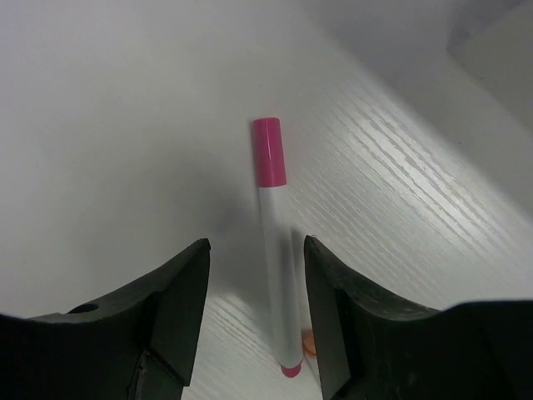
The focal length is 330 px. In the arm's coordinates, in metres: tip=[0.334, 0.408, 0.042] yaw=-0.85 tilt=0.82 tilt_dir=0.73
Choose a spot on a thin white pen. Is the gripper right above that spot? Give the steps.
Thin white pen: pixel (274, 232)
Where the gripper would land: (257, 241)
Error right in the image ≈ 0.009 m
Error up in the image ≈ 0.004 m
Image right, in the arm's axes = (cos(yaw), sin(yaw)) = (cos(-0.85), sin(-0.85)) = (0.660, -0.751)
Image up, in the arm's axes = (-sin(yaw), cos(yaw)) = (0.751, 0.660)
Move = error right × image right + error up × image up = 0.009 × (0.660, -0.751) + 0.004 × (0.751, 0.660) = (0.009, -0.004) m
New position = tip + move = (0.334, 0.408) + (0.009, -0.004) = (0.343, 0.404) m
Length of the move = √(0.009² + (-0.004)²) = 0.010 m
Lined up (within 0.02 m)? 0.010 < 0.02, so yes
